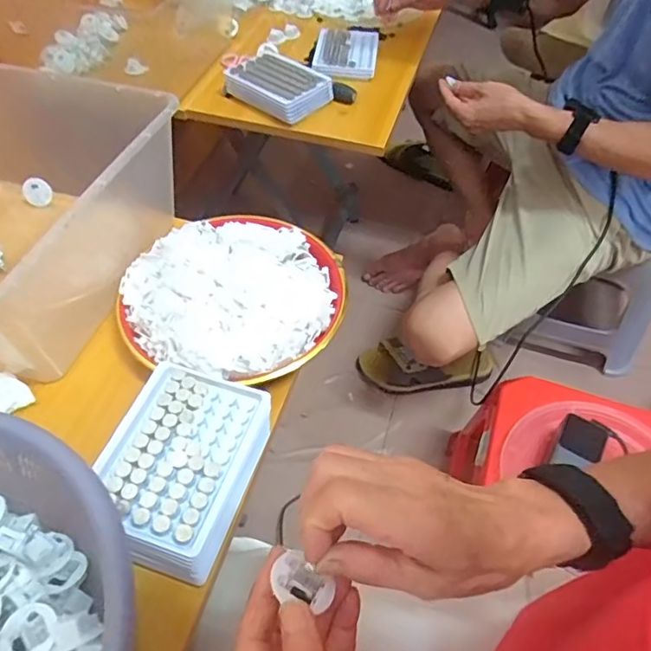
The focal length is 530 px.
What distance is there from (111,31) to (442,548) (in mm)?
949

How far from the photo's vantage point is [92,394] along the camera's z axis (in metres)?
0.49

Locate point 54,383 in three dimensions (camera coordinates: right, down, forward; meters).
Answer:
(-0.248, 0.053, 0.488)

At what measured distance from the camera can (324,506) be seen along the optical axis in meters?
0.25

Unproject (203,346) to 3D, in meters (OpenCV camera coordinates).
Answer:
(-0.107, 0.018, 0.465)

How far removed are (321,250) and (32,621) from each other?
39.4cm

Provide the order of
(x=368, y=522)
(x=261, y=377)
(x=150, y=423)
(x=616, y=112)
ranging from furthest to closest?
1. (x=616, y=112)
2. (x=261, y=377)
3. (x=150, y=423)
4. (x=368, y=522)

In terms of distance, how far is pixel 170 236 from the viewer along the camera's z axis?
551 mm

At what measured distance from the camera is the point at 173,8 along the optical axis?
867 mm

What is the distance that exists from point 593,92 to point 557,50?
0.40 meters

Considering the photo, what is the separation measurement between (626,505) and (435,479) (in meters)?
0.13

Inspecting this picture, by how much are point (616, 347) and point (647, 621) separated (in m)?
0.92

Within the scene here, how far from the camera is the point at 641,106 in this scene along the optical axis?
2.423 feet

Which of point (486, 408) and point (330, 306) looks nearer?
point (330, 306)

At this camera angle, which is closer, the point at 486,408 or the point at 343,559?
the point at 343,559

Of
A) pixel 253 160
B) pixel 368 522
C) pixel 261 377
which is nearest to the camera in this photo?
pixel 368 522

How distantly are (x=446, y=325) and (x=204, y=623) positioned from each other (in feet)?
1.73

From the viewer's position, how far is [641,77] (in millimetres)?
719

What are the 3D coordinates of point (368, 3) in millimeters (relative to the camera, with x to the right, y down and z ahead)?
(75, -567, 938)

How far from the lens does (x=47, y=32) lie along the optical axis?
825mm

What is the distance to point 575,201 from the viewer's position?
82.0 centimetres

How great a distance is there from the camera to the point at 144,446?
1.274 feet

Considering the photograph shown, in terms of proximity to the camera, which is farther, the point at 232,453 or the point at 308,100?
the point at 308,100
